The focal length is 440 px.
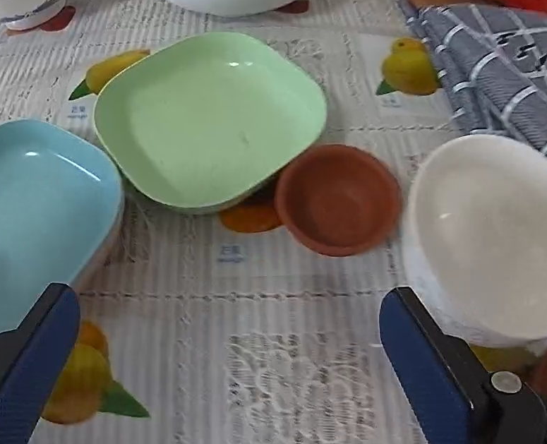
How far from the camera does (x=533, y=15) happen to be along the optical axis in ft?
1.075

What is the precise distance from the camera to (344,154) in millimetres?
262

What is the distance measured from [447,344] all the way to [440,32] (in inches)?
11.83

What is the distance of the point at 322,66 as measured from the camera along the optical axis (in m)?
0.341

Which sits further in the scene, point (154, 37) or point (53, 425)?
point (154, 37)

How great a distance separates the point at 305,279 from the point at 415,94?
18.4 centimetres

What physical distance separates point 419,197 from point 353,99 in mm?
135

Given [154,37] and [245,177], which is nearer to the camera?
[245,177]

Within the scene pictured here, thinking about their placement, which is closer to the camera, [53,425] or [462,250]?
[53,425]

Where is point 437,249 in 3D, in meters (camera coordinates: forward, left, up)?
(0.247, -0.098, -0.018)

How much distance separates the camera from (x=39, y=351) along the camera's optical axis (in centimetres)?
8.3

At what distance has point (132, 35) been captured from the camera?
0.361 m

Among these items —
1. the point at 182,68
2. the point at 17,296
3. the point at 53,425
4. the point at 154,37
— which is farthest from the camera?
the point at 154,37

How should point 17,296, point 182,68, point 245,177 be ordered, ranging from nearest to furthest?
1. point 17,296
2. point 245,177
3. point 182,68

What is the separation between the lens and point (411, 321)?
9.8 centimetres

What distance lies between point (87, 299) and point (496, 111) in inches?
11.60

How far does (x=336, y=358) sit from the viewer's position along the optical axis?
23.1 centimetres

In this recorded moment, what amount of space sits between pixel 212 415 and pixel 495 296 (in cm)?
17.5

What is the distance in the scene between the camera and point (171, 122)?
30.7 centimetres

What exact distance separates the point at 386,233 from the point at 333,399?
3.70 inches

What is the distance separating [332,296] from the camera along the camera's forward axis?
24.9 cm

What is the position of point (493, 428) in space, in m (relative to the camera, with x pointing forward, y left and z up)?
(0.068, -0.042, -0.040)

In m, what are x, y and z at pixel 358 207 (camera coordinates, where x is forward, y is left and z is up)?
(0.267, -0.053, 0.009)
